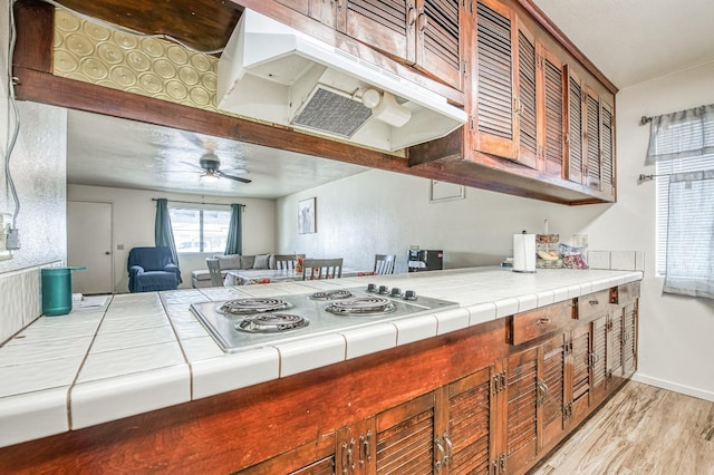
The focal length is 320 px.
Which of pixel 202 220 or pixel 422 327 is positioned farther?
pixel 202 220

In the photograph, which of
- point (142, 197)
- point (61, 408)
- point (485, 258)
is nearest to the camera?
point (61, 408)

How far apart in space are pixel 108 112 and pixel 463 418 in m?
1.49

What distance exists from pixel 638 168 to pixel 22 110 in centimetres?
352

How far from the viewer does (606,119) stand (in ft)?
8.23

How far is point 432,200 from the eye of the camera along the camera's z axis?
12.3 ft

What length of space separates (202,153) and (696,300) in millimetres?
4970

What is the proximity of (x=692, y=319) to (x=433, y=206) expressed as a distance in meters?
2.29

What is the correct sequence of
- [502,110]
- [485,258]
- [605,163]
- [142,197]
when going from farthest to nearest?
[142,197] → [485,258] → [605,163] → [502,110]

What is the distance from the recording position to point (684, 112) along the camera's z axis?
7.48 ft

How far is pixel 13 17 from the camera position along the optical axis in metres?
0.81

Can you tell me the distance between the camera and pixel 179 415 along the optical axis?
1.96ft

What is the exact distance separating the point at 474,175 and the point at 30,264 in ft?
6.17

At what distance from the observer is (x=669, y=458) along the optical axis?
64.1 inches

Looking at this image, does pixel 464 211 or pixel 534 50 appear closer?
pixel 534 50

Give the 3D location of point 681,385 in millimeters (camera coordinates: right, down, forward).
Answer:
(2340, 1067, 2318)

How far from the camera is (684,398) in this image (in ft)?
7.36

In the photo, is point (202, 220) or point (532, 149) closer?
point (532, 149)

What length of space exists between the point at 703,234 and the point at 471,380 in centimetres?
228

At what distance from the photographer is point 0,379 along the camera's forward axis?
510mm

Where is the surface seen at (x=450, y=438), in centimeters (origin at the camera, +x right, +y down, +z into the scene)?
(31, 67, 107)

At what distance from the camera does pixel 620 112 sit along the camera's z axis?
8.56 feet

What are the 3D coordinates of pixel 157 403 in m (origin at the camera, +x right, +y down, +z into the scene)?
(-0.34, 0.28, 0.54)
